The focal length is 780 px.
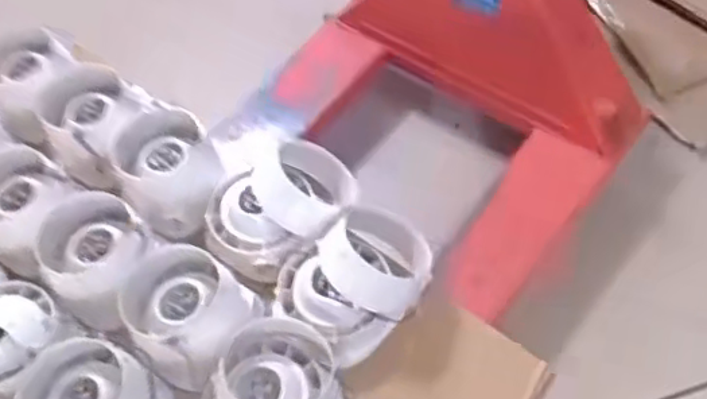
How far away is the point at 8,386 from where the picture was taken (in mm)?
888

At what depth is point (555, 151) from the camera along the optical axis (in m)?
1.383

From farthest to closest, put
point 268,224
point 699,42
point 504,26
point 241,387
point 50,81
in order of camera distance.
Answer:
1. point 699,42
2. point 504,26
3. point 50,81
4. point 268,224
5. point 241,387

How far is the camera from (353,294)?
85.1cm

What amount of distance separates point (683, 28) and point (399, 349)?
1.082m

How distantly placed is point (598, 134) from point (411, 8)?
0.412m

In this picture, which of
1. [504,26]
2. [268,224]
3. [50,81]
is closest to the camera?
[268,224]

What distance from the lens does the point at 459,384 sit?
83.9 centimetres

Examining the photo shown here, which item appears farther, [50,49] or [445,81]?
[445,81]

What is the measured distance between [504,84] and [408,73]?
0.207 m

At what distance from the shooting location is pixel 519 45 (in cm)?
137.1

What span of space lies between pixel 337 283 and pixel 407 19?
2.408 ft

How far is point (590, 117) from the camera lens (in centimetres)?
139.2

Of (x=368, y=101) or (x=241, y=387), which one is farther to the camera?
(x=368, y=101)

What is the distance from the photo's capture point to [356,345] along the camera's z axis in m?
0.851

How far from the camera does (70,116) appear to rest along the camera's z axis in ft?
3.411

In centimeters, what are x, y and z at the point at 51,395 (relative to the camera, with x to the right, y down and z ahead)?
(-31.8, 20.7, 83.5)

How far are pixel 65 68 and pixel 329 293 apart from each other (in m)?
0.507

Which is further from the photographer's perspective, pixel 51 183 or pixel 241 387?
pixel 51 183

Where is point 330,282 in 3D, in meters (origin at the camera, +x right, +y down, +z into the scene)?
(-0.025, 0.092, 0.861)

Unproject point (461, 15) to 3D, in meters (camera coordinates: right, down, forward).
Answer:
(0.192, -0.326, 1.380)

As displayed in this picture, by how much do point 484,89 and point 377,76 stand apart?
0.235m

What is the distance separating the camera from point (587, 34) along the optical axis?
1367 millimetres
